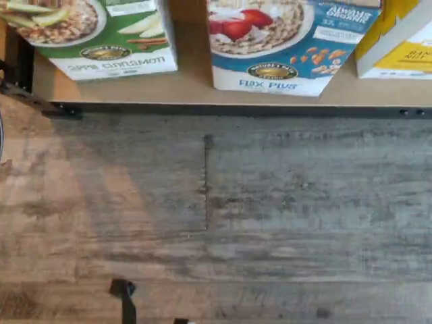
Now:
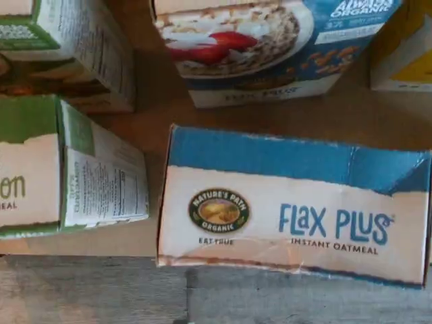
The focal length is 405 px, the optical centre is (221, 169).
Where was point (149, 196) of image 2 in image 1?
[178, 55]
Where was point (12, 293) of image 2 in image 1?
[58, 156]
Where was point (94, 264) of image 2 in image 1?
[128, 131]
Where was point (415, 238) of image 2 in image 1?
out of view
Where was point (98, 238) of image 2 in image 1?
[137, 89]
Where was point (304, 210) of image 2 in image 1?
out of view
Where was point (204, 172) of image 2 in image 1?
out of view
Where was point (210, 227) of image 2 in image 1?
out of view
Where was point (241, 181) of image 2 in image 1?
out of view
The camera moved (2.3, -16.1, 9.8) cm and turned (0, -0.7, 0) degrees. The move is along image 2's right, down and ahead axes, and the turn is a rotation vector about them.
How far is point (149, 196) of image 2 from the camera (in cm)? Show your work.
Same point in image 1: (178, 55)
Lens distortion: small
With the camera's turn undone = (178, 55) rotated by (0, 0.7, 0) degrees = (183, 55)
Parallax in y = 55 − 196 = -141 px
Pixels from centre = 55 − 169 = -114 px
Depth = (focal length × move down − pixels from centre × move ahead) / parallax = (405 × (-16.1) − (-114) × 9.8) / (-141) = (-6520.5 − (-1117.2)) / (-141) = -5403.3 / (-141) = 38.3 cm
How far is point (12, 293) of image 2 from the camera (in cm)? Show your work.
Same point in image 1: (58, 156)
Lens distortion: small
With the camera's turn undone = (58, 156) rotated by (0, 0.7, 0) degrees = (64, 156)
Parallax in y = 156 − 293 = -137 px
Pixels from centre = 156 − 169 = -13 px
Depth = (focal length × move down − pixels from centre × move ahead) / parallax = (405 × (-16.1) − (-13) × 9.8) / (-137) = (-6520.5 − (-127.4)) / (-137) = -6393.1 / (-137) = 46.7 cm
